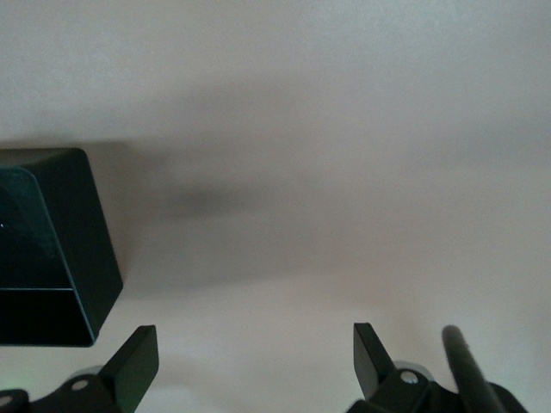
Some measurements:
(1) What's the depth to the surface at <377, 38>? Tell me briefly.
Solution: Roughly 33.9 cm from the viewpoint.
(2) What's the depth to the surface at <435, 265>? Tell me briefly.
Solution: Roughly 44.8 cm from the viewpoint.
(3) What's the depth to the surface at <219, 211>? Tell me briefly.
Solution: Roughly 43.3 cm from the viewpoint.
(4) What's the depth to the surface at <359, 224>? Tell me briefly.
Solution: Roughly 43.0 cm from the viewpoint.
(5) What's the depth to the surface at <325, 289>? Tell me briefly.
Solution: Roughly 47.5 cm from the viewpoint.
(6) What's the depth to the surface at <399, 61>? Tell me briefly.
Solution: Roughly 34.7 cm from the viewpoint.
